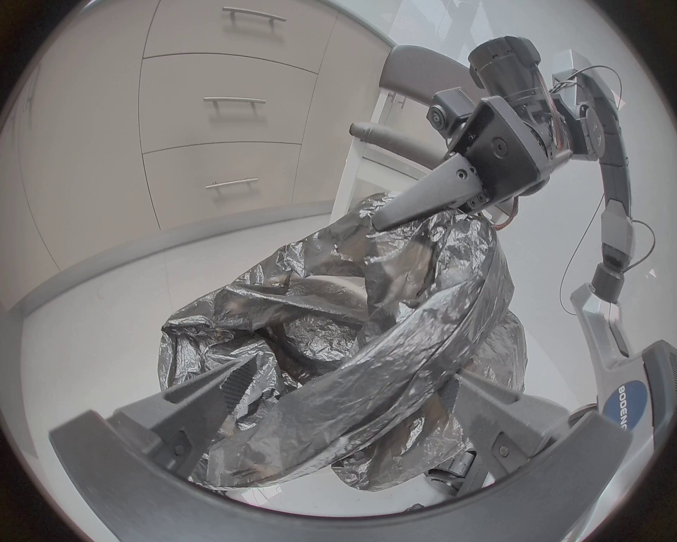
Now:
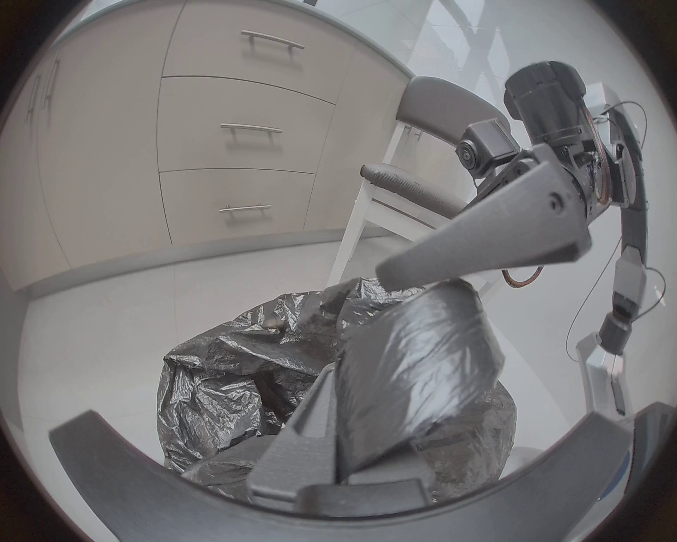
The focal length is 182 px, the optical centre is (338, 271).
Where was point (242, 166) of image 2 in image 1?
[227, 139]
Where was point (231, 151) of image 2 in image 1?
[214, 125]
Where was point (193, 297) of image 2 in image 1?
[187, 280]
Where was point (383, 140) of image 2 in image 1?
[367, 108]
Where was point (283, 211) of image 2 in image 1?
[270, 184]
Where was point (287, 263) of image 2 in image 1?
[278, 238]
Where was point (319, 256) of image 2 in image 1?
[310, 229]
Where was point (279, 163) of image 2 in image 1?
[263, 135]
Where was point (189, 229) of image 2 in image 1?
[176, 210]
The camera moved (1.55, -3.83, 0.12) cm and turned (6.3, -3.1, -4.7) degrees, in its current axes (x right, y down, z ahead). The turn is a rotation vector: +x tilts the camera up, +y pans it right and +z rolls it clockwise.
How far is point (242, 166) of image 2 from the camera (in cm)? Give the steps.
Match in image 1: (227, 139)
Lens distortion: too large to triangulate
Depth ≈ 40.8 cm
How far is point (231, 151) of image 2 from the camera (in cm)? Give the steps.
Match in image 1: (214, 125)
Lens distortion: too large to triangulate
Depth ≈ 36.5 cm
